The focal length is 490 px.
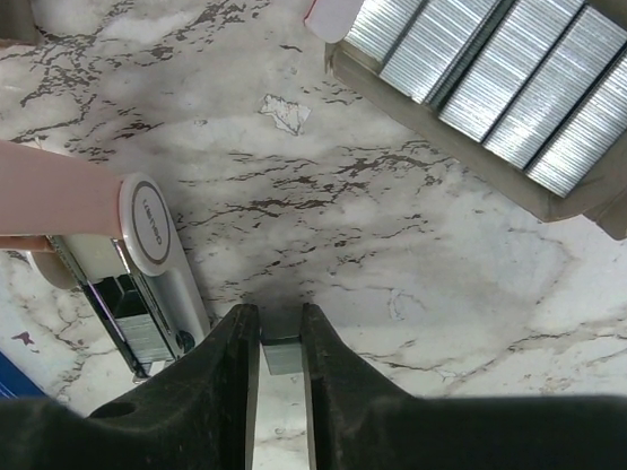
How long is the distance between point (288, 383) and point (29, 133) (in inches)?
4.26

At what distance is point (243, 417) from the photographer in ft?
0.399

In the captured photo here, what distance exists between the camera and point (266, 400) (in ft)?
0.555

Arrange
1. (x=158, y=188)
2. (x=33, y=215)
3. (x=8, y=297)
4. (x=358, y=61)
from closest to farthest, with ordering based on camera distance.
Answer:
(x=33, y=215) → (x=358, y=61) → (x=158, y=188) → (x=8, y=297)

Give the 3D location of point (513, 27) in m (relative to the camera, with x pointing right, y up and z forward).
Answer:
(0.042, 0.044, 0.105)

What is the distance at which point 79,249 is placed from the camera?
0.116m

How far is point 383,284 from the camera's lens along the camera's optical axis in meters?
0.145

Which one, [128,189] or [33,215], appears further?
[128,189]

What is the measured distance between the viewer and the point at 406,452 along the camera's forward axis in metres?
0.032

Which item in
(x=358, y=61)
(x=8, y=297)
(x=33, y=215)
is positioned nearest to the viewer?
(x=33, y=215)

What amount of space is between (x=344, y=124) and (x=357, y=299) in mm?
54

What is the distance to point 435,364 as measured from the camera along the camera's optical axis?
0.160 m

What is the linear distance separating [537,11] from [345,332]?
99 mm

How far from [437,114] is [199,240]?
72 mm

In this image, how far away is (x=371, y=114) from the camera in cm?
12.1

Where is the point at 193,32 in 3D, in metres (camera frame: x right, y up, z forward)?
(-0.027, 0.046, 0.112)

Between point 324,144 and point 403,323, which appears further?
point 403,323

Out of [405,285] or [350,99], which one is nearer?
[350,99]

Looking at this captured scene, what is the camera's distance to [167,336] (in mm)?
134

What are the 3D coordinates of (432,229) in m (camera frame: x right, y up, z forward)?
(0.032, 0.001, 0.136)

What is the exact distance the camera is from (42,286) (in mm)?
146

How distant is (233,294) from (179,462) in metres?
0.088

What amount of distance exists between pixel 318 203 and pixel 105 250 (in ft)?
0.181
